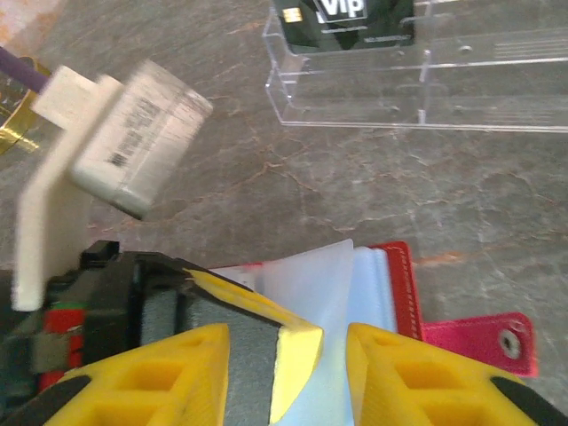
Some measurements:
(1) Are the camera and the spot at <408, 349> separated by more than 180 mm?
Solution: no
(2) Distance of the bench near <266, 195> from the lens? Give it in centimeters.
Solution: 23.4 cm
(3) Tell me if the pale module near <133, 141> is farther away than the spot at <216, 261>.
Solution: no
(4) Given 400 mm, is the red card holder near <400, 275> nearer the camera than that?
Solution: yes
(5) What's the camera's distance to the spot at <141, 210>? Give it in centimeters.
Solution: 9.9 cm
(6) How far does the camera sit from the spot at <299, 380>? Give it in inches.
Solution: 4.8 in
